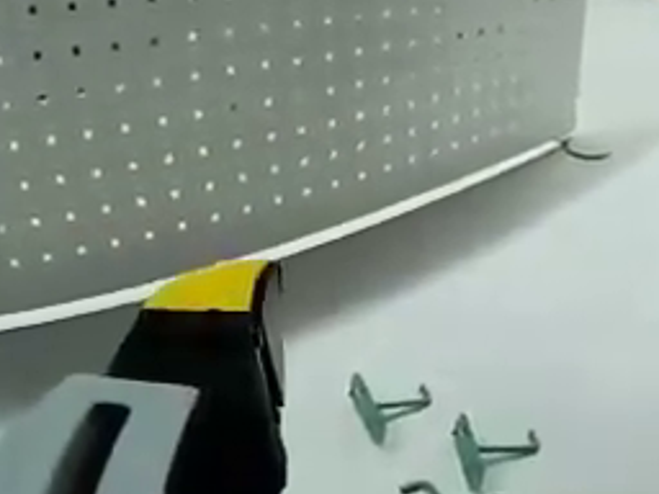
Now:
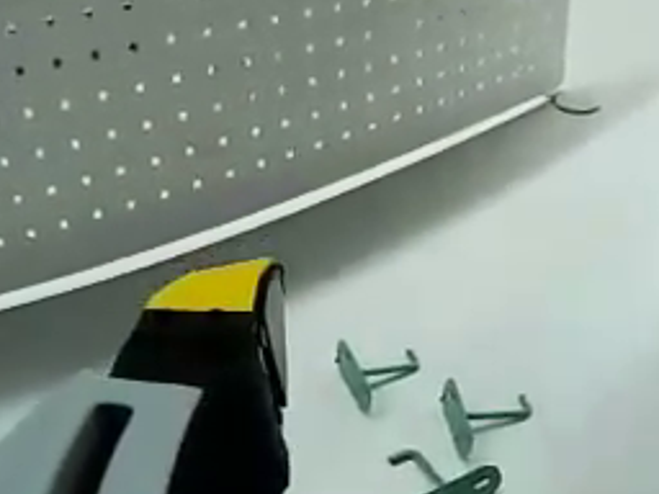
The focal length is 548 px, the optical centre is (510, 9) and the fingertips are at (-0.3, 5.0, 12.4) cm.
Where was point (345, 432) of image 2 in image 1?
[358, 463]
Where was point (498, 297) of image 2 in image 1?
[509, 336]
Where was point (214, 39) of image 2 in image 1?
[237, 78]
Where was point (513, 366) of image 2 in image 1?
[523, 404]
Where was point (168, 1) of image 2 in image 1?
[193, 38]
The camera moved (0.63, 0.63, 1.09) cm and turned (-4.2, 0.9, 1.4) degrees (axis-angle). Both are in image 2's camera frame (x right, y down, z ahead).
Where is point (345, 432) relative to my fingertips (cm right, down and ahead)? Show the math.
Same point in image 1: (358, 463)
Lens distortion: too large to triangulate
Estimated depth: about 19.7 cm
Right of the camera: about -8.0 cm
Down from the camera: about 20.5 cm
From the fingertips = (right, down, depth) - fingertips = (-8.0, 20.5, 19.7) - (-0.3, 5.0, 12.4) = (-7.7, 15.5, 7.3) cm
Between the fingers? no
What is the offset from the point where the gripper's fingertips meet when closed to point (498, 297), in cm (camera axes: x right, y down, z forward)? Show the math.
Same point in image 1: (509, 336)
Lens distortion: too large to triangulate
Estimated depth: about 30.8 cm
Right of the camera: about -0.8 cm
Down from the camera: about 18.0 cm
From the fingertips = (right, down, depth) - fingertips = (-0.8, 18.0, 30.8) - (-0.3, 5.0, 12.4) = (-0.5, 13.0, 18.4) cm
Between the fingers? no
